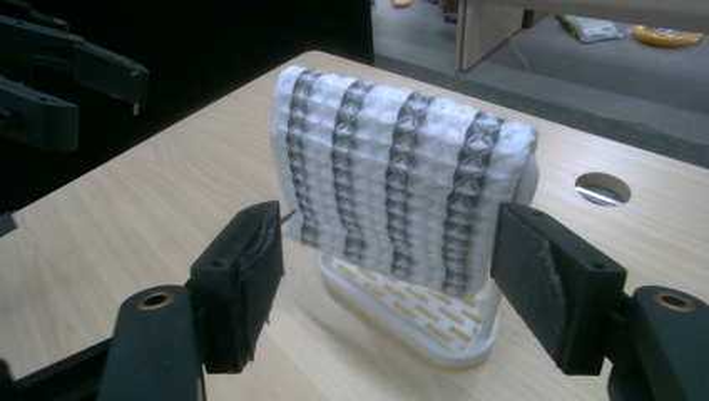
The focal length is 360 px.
I want the one farther from the camera, pixel (547,271) or pixel (515,104).
Answer:
Pixel (515,104).
Looking at this photo, what's the depth of pixel (326,191)?
Answer:
About 8.6 in.
Camera distance of pixel (542,151)?
Answer:
About 16.4 in.
What depth does the camera see pixel (127,309) at?
Answer:
About 2.4 in.
Please determine whether pixel (69,331) is closer to the camera than pixel (412,271). (Y/N)
Answer:
N.
From pixel (127,309), how far is pixel (547,271)?
Answer:
About 3.2 in.
What is the direct line distance between pixel (412,271) and pixel (69,331)?
Answer:
About 13.0 in.
